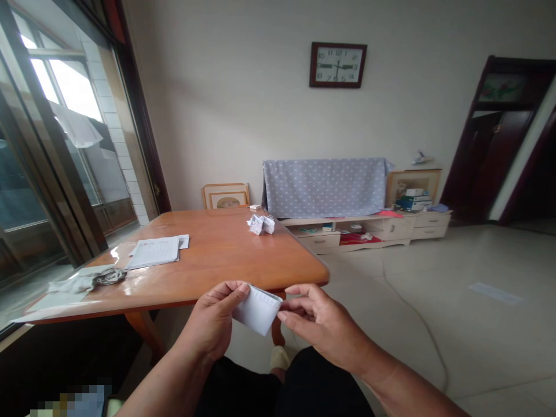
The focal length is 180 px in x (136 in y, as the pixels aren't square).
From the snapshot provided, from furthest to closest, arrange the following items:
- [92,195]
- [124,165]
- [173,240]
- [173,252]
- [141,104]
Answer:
[92,195]
[124,165]
[141,104]
[173,240]
[173,252]

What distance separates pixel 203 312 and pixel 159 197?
5.578 ft

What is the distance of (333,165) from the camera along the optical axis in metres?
1.981

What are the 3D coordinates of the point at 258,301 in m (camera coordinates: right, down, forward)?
(-0.033, 0.196, 0.283)

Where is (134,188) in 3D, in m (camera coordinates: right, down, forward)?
(-1.367, -0.246, 1.618)

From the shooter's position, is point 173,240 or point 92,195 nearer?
point 173,240

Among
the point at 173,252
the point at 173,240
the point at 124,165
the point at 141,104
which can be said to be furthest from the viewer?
the point at 124,165

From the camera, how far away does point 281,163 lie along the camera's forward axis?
1.795 m

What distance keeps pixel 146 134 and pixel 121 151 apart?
1.008ft

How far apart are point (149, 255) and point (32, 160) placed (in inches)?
27.30

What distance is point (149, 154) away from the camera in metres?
1.442

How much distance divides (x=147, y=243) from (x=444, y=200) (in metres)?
4.136

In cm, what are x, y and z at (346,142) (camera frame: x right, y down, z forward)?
(73.7, -95.5, 219.1)

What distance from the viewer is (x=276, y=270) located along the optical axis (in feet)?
1.826

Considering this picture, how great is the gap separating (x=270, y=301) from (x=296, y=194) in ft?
5.651

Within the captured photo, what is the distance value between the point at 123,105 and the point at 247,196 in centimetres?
136.2

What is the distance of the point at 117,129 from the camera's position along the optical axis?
1.344 metres

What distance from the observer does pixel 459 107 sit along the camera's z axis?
229.7 centimetres

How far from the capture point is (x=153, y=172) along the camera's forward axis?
1.487 m

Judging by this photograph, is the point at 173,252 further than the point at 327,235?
No

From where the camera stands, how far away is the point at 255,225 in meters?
0.866

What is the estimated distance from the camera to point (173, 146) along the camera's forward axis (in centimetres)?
175.2

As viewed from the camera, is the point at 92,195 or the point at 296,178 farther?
the point at 92,195
